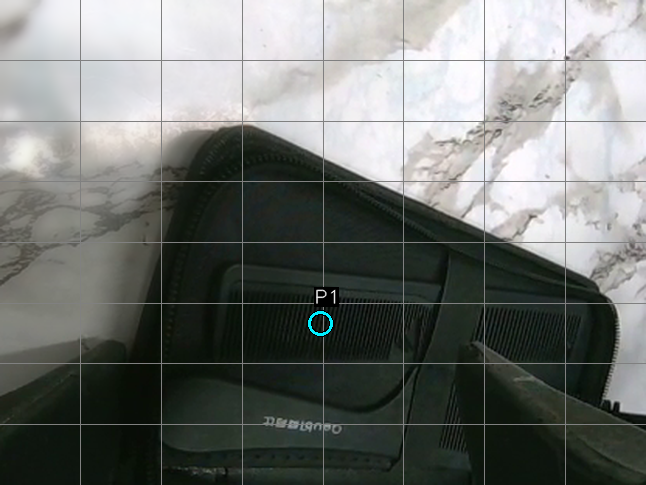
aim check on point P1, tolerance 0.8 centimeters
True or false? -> false
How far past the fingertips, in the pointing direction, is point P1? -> roughly 2 centimeters
